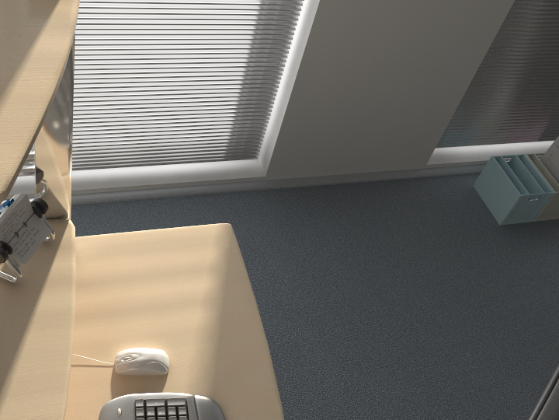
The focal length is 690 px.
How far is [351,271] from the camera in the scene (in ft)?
9.02

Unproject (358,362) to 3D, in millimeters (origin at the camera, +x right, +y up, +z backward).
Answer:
(278, -541, -2471)

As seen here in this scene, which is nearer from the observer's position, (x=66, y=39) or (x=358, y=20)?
(x=66, y=39)

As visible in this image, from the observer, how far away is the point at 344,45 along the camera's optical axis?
8.25ft

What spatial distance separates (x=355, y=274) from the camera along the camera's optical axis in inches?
108

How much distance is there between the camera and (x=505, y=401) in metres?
2.51

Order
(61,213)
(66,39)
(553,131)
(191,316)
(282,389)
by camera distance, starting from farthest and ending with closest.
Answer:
(553,131) > (282,389) > (191,316) > (61,213) > (66,39)

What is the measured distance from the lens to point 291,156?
114 inches

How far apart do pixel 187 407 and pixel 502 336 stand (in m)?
1.67

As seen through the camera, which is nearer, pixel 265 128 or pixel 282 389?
pixel 282 389

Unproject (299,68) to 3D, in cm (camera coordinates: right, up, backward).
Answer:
(7, 52, -253)

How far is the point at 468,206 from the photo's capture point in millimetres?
3180

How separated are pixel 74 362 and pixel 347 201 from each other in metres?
1.79

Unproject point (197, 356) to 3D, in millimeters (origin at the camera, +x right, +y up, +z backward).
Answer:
(-179, -319, -1499)

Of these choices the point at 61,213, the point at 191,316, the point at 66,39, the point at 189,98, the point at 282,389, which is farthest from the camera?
the point at 189,98

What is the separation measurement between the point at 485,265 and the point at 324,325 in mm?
827

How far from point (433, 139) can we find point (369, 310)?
0.90 m

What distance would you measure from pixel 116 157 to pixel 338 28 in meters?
0.98

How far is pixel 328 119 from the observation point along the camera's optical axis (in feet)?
9.13

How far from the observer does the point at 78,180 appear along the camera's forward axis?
266 centimetres

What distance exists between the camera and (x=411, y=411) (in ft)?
7.84

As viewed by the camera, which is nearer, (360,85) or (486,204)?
(360,85)

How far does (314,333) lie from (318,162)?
796 mm
